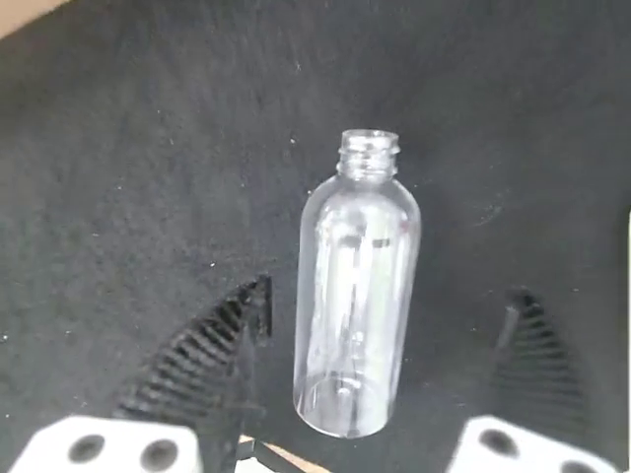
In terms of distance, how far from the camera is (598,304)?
187mm

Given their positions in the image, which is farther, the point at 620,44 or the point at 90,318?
the point at 90,318

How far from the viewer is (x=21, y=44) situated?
15.5cm

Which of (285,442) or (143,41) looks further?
(285,442)

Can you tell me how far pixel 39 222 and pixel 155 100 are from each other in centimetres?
7.1

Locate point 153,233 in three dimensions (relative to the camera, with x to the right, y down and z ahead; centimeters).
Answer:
(-6.3, 0.1, 18.0)

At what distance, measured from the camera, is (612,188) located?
0.170 meters

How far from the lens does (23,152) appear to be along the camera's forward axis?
169mm

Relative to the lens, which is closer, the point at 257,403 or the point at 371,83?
the point at 371,83

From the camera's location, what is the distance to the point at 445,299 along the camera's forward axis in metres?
0.188

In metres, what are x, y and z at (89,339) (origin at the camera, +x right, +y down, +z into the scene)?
(-0.098, 0.048, 0.200)

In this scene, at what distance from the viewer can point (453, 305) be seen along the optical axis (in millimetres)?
189

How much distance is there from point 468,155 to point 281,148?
6.9cm

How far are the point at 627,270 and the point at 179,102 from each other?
7.34 inches

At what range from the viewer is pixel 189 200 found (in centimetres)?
17.5

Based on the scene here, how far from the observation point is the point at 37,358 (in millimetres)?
205

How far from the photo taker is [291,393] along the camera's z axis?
0.681 ft

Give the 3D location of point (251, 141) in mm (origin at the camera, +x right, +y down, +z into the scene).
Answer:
(-22, -33, 165)

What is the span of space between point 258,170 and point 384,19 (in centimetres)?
6.8

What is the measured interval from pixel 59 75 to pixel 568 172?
0.188m
